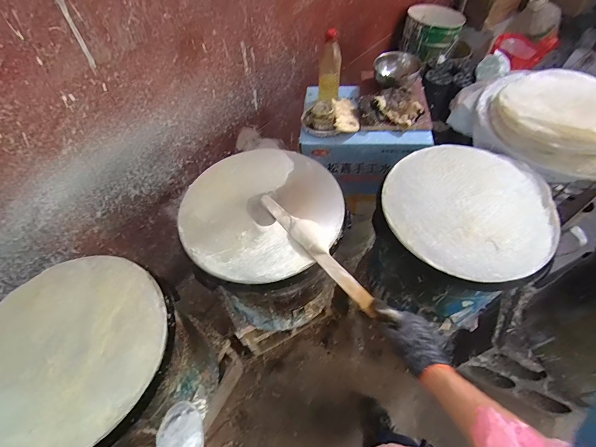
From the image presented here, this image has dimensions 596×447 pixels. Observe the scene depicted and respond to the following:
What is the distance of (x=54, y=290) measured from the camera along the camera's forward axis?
2.265ft

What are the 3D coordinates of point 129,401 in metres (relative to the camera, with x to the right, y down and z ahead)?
(-0.289, 0.305, 0.561)

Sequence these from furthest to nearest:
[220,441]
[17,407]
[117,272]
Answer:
1. [220,441]
2. [117,272]
3. [17,407]

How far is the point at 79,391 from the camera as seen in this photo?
56.4 cm

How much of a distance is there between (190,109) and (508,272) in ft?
3.326

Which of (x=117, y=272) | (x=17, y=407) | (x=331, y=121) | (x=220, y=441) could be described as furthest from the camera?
(x=220, y=441)

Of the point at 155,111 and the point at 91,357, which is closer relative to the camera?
the point at 91,357

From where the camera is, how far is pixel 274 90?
138.3 cm

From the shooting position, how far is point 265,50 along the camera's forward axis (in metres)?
1.223

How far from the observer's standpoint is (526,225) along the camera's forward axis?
72.8 cm

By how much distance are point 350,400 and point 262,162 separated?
0.996 m

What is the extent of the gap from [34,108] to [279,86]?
89.4 centimetres

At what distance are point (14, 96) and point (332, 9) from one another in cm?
120.4

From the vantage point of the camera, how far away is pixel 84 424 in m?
0.536

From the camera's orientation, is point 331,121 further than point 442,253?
Yes

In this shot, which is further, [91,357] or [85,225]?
[85,225]

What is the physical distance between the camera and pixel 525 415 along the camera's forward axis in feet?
4.285

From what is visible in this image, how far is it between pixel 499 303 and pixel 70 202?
141.0 centimetres

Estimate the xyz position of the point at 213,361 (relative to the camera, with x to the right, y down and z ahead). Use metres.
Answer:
(-0.241, 0.394, 0.935)

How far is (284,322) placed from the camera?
97.0 centimetres

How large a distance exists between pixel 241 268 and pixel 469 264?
0.479 meters

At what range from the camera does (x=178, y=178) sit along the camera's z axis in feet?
3.985

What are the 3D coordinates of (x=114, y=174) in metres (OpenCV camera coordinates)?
(-0.562, -0.150, 1.004)
